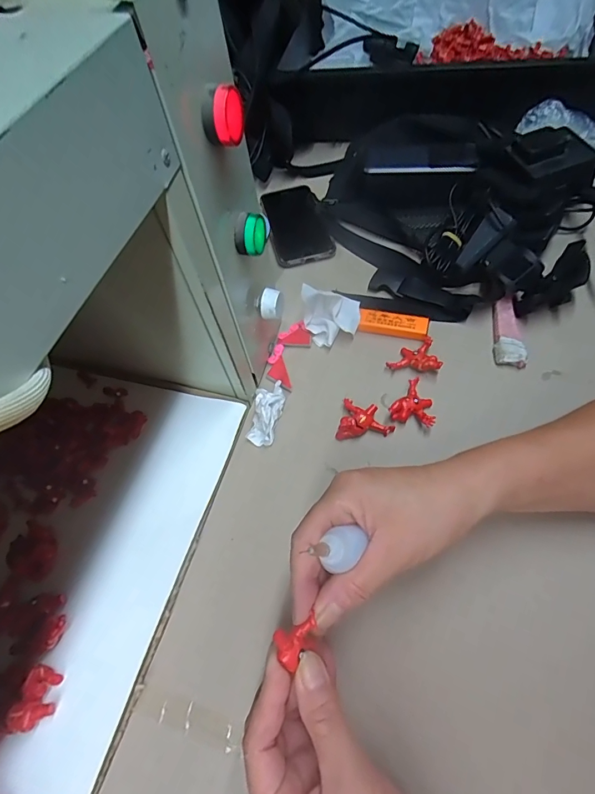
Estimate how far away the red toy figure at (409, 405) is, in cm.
36.9
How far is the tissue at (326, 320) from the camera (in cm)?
41.2
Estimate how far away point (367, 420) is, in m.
0.36
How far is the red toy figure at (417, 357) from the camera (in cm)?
39.7
